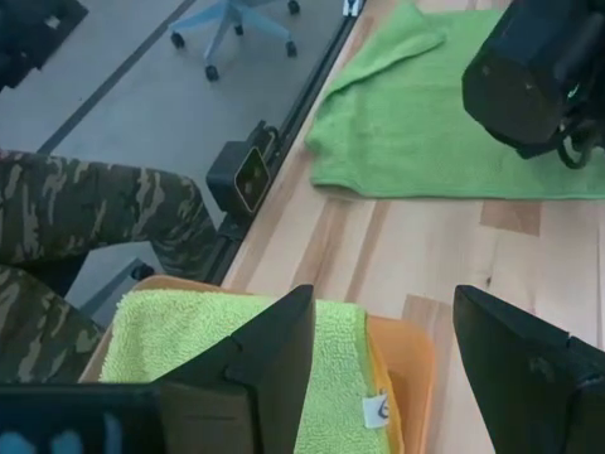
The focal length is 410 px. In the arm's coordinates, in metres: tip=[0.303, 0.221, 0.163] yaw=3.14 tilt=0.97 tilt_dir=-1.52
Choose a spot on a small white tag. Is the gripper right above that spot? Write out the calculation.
Small white tag: pixel (376, 404)
Where the gripper would land: (384, 403)
Gap right in the picture ≈ -0.004 m
Gap up in the picture ≈ 0.000 m
Picture right, in the arm's axes = (cos(yaw), sin(yaw)) = (cos(3.14), sin(3.14)) = (-1.000, 0.002)
Picture up, in the arm's axes = (-sin(yaw), cos(yaw)) = (-0.002, -1.000)
Move = gap right × picture right + gap up × picture up = -0.004 × (-1.000, 0.002) + 0.000 × (-0.002, -1.000) = (0.004, 0.000) m
Target = tip + move = (0.303, 0.221) + (0.004, 0.000) = (0.307, 0.221) m
Distance to move = √(0.004² + 0.000²) = 0.004 m
Lined up (within 0.02 m)? 0.004 < 0.02, so yes
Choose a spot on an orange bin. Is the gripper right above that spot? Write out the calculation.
Orange bin: pixel (401, 341)
Where the gripper would land: (384, 403)
Gap right in the picture ≈ 0.012 m
Gap up in the picture ≈ 0.033 m
Picture right, in the arm's axes = (cos(yaw), sin(yaw)) = (cos(3.14), sin(3.14)) = (-1.000, 0.002)
Picture up, in the arm's axes = (-sin(yaw), cos(yaw)) = (-0.002, -1.000)
Move = gap right × picture right + gap up × picture up = 0.012 × (-1.000, 0.002) + 0.033 × (-0.002, -1.000) = (-0.012, -0.033) m
Target = tip + move = (0.303, 0.221) + (-0.012, -0.033) = (0.291, 0.188) m
Distance to move = √((-0.012)² + (-0.033)²) = 0.035 m
Lined up (within 0.02 m)? 0.035 ≥ 0.02, so no
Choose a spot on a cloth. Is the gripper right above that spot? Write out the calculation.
Cloth: pixel (398, 143)
Where the gripper would land: (384, 403)
Gap right in the picture ≈ 0.027 m
Gap up in the picture ≈ 0.245 m
Picture right, in the arm's axes = (cos(yaw), sin(yaw)) = (cos(3.14), sin(3.14)) = (-1.000, 0.002)
Picture up, in the arm's axes = (-sin(yaw), cos(yaw)) = (-0.002, -1.000)
Move = gap right × picture right + gap up × picture up = 0.027 × (-1.000, 0.002) + 0.245 × (-0.002, -1.000) = (-0.027, -0.245) m
Target = tip + move = (0.303, 0.221) + (-0.027, -0.245) = (0.276, -0.024) m
Distance to move = √((-0.027)² + (-0.245)²) = 0.246 m
Lined up (within 0.02 m)? 0.246 ≥ 0.02, so no
